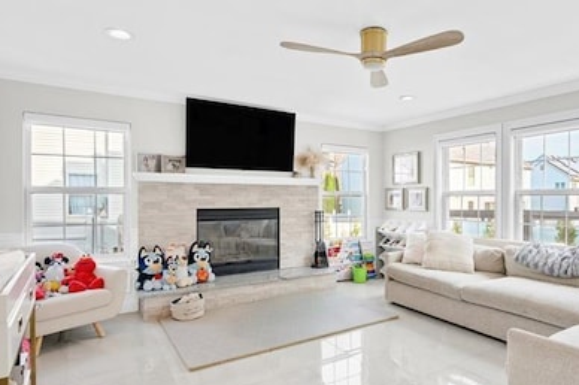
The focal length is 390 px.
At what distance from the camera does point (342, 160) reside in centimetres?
584

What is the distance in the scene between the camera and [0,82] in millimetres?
4095

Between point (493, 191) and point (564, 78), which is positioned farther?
point (493, 191)

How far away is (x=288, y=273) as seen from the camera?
16.3 feet

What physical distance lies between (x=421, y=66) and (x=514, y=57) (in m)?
0.77

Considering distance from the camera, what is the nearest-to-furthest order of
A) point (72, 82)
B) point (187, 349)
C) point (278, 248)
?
point (187, 349) → point (72, 82) → point (278, 248)

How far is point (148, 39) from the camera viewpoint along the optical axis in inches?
122

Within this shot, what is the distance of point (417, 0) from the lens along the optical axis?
2.15 meters

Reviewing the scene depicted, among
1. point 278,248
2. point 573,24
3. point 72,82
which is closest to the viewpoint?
point 573,24

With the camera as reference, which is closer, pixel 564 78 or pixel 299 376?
pixel 299 376

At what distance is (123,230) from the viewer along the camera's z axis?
4.52 m

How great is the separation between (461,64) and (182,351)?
3.30 meters

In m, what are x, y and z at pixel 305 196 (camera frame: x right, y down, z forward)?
(0.27, 0.06, 5.38)

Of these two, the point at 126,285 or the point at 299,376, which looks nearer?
the point at 299,376

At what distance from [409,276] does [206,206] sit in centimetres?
250

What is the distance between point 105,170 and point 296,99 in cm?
219

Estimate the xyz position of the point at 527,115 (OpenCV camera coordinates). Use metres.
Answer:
(2.65, -0.85, 3.87)

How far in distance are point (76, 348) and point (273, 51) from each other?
2.84m

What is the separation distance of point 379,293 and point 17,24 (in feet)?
13.8

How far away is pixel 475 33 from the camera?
8.34 ft

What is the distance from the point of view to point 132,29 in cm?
294

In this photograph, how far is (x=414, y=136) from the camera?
17.9 ft

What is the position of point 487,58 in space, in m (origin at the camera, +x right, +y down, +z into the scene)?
(1.67, -1.12, 3.00)
